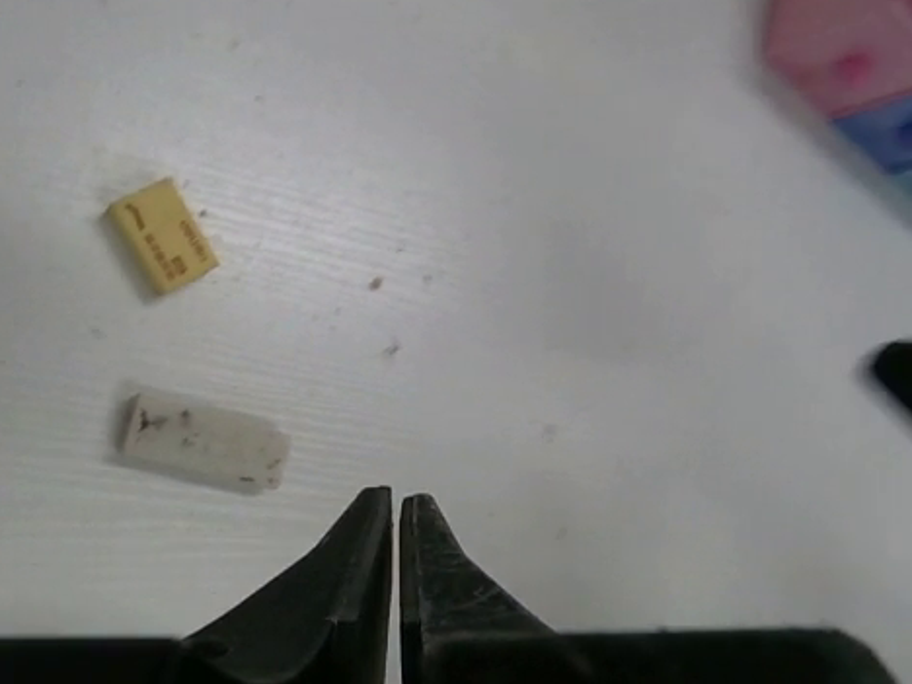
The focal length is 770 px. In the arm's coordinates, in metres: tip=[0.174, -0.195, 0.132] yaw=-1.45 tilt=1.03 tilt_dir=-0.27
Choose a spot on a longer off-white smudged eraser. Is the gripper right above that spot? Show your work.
Longer off-white smudged eraser: at (199, 441)
Going straight down, the gripper lands at: (208, 475)
Error right in the image ~ -0.004 m
Error up in the image ~ 0.012 m
Image right, in the arm's axes = (cos(yaw), sin(yaw)) = (cos(-1.45), sin(-1.45)) = (0.121, -0.993)
Image up, in the arm's axes = (-sin(yaw), cos(yaw)) = (0.993, 0.121)
Move = error right * image right + error up * image up = -0.004 * (0.121, -0.993) + 0.012 * (0.993, 0.121) = (0.011, 0.005) m
New position = tip + move = (0.174, -0.195) + (0.011, 0.005) = (0.185, -0.190) m
Distance to move = sqrt(0.011**2 + 0.005**2) = 0.012 m
Lined up (within 0.02 m)? 0.012 < 0.02, so yes
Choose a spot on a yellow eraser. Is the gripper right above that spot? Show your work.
Yellow eraser: at (156, 223)
Going straight down, the gripper lands at: (208, 475)
Error right in the image ~ -0.019 m
Error up in the image ~ 0.081 m
Image right, in the arm's axes = (cos(yaw), sin(yaw)) = (cos(-1.45), sin(-1.45)) = (0.121, -0.993)
Image up, in the arm's axes = (-sin(yaw), cos(yaw)) = (0.993, 0.121)
Move = error right * image right + error up * image up = -0.019 * (0.121, -0.993) + 0.081 * (0.993, 0.121) = (0.078, 0.029) m
New position = tip + move = (0.174, -0.195) + (0.078, 0.029) = (0.252, -0.166) m
Distance to move = sqrt(0.078**2 + 0.029**2) = 0.083 m
Lined up (within 0.02 m)? 0.083 >= 0.02, so no
